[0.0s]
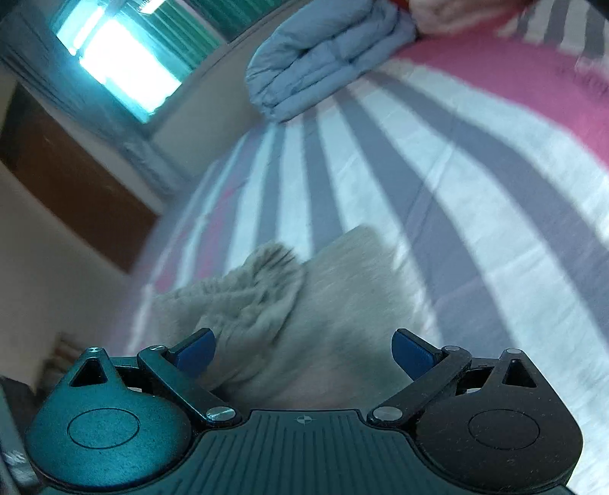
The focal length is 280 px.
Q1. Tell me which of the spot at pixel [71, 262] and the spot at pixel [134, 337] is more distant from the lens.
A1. spot at pixel [71, 262]

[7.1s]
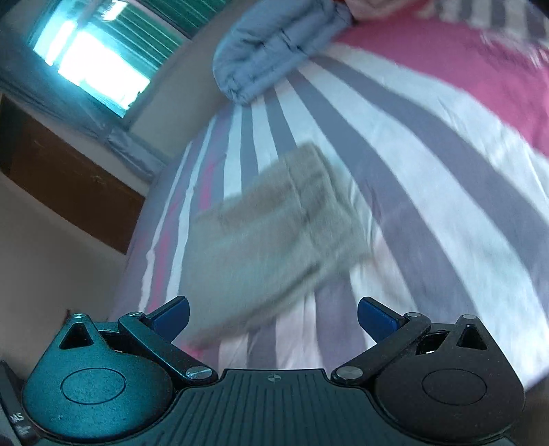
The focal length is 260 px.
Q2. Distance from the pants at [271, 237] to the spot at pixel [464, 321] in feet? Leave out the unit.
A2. 1.0

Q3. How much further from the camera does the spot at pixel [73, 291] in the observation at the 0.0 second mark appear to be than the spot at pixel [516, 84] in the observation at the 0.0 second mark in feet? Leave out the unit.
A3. 4.9

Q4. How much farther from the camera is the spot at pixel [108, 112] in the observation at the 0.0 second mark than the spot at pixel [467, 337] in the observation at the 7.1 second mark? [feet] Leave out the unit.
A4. 3.7

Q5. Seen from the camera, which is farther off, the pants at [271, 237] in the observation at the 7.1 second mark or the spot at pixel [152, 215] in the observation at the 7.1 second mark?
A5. spot at pixel [152, 215] in the observation at the 7.1 second mark

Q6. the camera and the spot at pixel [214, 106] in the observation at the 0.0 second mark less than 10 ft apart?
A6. yes

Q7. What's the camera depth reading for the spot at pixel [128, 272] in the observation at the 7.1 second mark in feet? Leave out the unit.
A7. 2.8

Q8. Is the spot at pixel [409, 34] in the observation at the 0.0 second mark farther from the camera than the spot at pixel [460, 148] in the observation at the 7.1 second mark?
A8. yes

